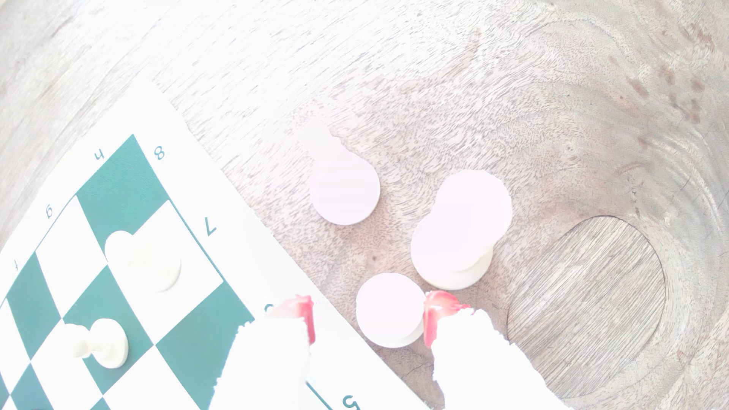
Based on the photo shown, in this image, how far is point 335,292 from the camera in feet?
0.468

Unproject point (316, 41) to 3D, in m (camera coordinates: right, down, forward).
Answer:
(-0.025, -0.066, 0.168)

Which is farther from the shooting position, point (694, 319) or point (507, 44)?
point (507, 44)

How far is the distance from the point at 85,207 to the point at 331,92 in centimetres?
11.1

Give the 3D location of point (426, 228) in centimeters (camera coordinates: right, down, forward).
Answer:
(1.3, 0.4, 14.0)

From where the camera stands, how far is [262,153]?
6.15 inches

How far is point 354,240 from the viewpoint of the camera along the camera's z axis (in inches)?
5.78

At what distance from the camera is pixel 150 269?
13.3cm

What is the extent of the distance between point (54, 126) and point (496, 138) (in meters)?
0.201

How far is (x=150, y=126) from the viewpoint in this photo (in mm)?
162

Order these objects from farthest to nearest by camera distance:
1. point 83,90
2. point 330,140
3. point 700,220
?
point 83,90
point 700,220
point 330,140

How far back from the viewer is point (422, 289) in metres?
0.142

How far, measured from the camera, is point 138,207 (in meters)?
0.153

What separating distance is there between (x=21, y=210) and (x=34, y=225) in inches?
0.73

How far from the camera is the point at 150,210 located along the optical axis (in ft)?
0.499

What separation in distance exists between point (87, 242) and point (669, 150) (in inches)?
9.18

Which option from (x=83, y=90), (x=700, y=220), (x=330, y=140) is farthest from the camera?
(x=83, y=90)

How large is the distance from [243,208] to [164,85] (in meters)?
0.070

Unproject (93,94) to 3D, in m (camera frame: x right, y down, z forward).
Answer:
(-0.135, -0.056, 0.171)

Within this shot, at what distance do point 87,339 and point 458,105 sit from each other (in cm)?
15.2

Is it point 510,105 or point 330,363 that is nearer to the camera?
point 330,363

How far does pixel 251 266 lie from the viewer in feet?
0.476
